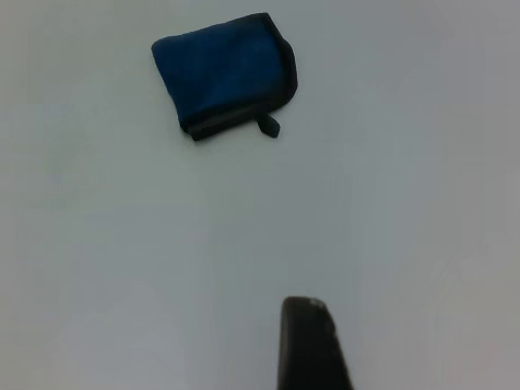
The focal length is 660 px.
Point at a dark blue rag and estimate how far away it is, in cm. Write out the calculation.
Position in the image: (228, 73)
Opposite edges: (173, 99), (295, 67)
Size in the image = √((295 − 173)² + (99 − 67)²) = 126 px
Real size ≈ 11.2 cm
Distance = focal length × real size ÷ size in the image = 660 × 11.2 ÷ 126 = 58.7 cm
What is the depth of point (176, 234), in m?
0.513
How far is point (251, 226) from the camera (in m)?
0.513
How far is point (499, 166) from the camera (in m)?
0.532
